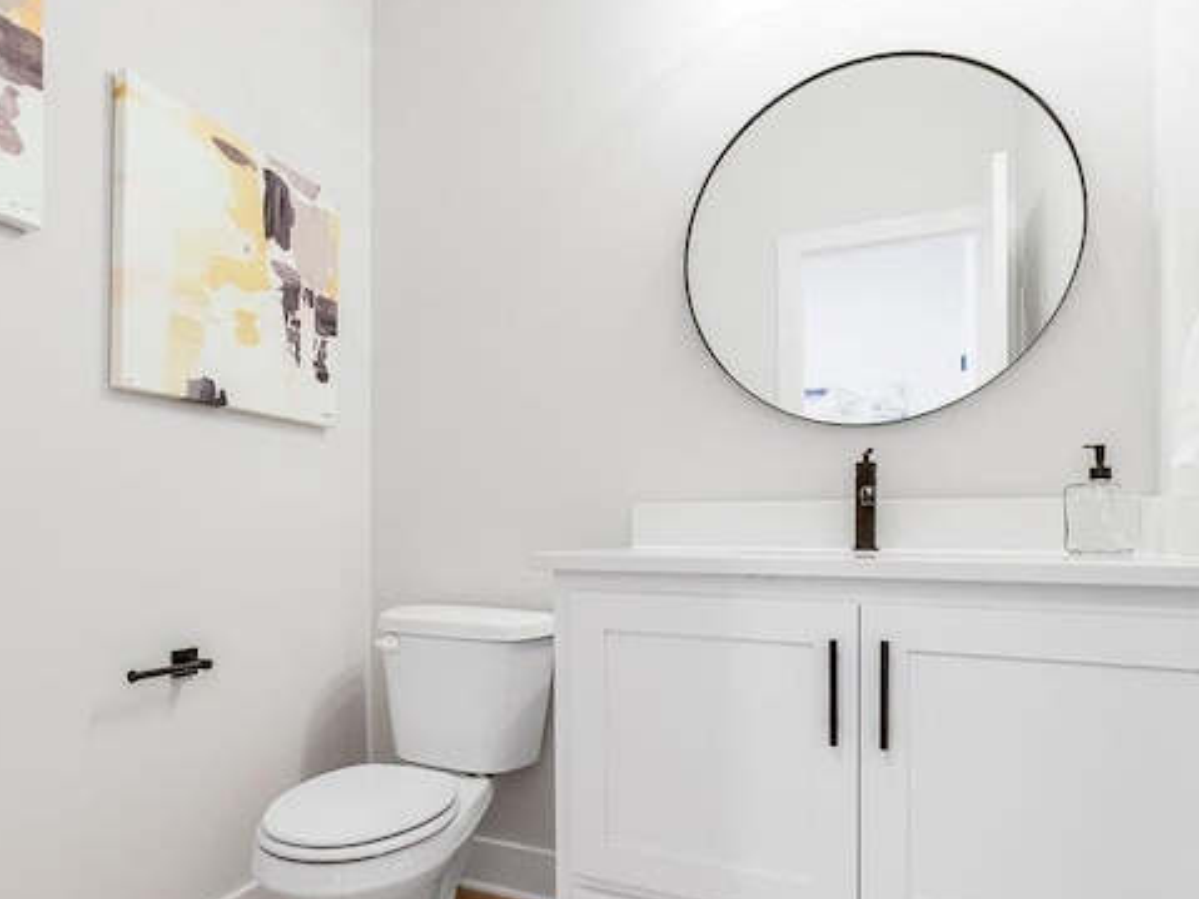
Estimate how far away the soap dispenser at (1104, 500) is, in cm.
134.9
